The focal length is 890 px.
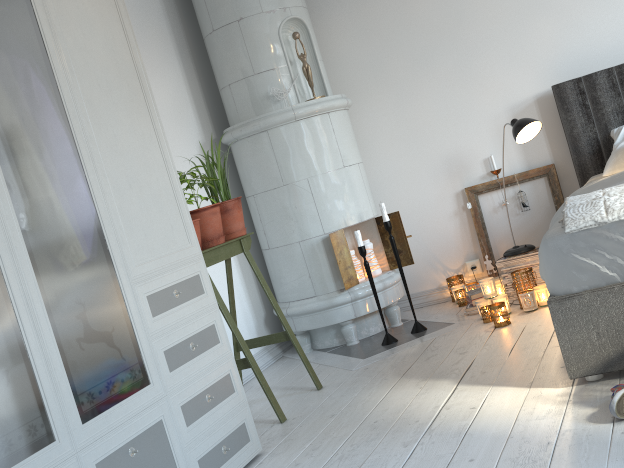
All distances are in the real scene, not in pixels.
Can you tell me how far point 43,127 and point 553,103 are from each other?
2795mm

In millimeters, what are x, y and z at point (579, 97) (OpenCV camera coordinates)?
(1435, -733, 4750)

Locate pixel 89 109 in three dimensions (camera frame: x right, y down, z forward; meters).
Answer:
(-0.72, -0.40, 2.88)

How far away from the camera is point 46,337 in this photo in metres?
2.43

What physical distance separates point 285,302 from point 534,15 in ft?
6.95

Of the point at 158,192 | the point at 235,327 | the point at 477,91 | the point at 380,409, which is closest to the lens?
the point at 158,192

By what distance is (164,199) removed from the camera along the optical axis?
315 cm

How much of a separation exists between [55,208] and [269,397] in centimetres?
115

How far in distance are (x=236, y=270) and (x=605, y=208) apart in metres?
2.57

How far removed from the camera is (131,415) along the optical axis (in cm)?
268

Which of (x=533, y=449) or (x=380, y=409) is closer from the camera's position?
(x=533, y=449)

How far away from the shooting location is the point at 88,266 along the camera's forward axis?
3515 millimetres

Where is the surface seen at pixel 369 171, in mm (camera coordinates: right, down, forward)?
(352, -382, 5420)

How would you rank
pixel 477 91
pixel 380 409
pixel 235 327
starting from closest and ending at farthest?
pixel 380 409 → pixel 235 327 → pixel 477 91

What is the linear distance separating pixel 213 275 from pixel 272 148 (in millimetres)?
757

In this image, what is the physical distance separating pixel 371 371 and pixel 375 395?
46 centimetres

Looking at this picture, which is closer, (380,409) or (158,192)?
(158,192)

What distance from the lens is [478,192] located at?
5.17 m

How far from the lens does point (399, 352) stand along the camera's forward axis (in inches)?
171

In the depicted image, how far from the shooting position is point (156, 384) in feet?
9.29

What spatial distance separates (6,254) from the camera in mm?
2375

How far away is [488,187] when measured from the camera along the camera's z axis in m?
5.13

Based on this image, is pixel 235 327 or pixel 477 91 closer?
pixel 235 327
